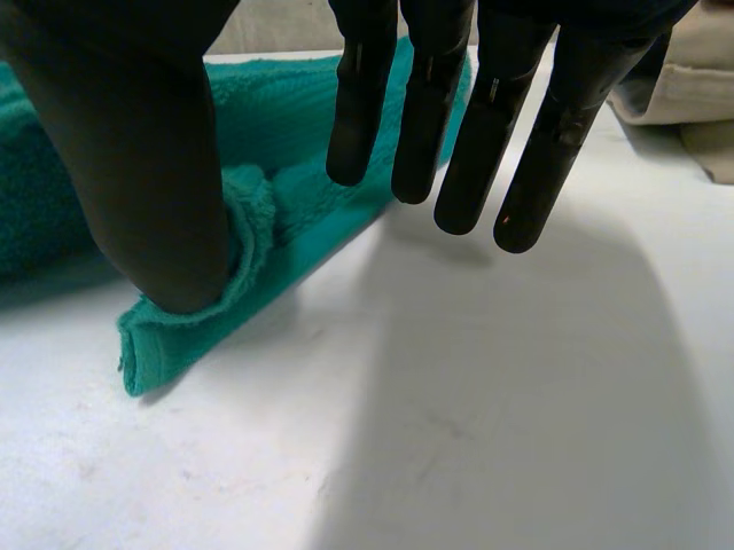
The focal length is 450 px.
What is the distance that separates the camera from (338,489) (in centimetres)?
8.4

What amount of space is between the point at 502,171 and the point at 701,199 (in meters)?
0.08

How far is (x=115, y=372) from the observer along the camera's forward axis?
11.4 cm

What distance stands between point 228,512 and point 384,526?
29 mm

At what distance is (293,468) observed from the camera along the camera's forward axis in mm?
89

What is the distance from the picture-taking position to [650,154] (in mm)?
208

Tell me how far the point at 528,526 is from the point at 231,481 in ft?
0.18

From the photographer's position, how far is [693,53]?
0.16 m

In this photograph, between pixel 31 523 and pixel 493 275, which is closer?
pixel 31 523

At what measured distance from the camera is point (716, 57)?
16.1 centimetres

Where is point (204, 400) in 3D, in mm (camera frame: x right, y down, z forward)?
(-37, 30, 104)

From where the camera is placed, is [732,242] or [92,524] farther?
[732,242]

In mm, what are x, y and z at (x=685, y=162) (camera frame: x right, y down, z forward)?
(142, -48, 198)

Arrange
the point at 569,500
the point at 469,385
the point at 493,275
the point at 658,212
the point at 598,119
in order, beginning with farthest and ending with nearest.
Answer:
the point at 598,119 → the point at 658,212 → the point at 493,275 → the point at 469,385 → the point at 569,500

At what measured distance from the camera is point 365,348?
4.54 inches

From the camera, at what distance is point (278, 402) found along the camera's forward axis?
10.2 centimetres

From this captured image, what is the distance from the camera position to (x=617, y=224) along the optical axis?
0.520 feet

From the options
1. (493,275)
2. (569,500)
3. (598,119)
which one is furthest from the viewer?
(598,119)

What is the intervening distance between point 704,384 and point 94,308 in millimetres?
161

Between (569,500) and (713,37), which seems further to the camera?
(713,37)

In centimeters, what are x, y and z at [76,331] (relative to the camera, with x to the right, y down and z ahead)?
(-8.2, 1.7, 12.8)

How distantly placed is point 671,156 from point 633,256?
95 mm
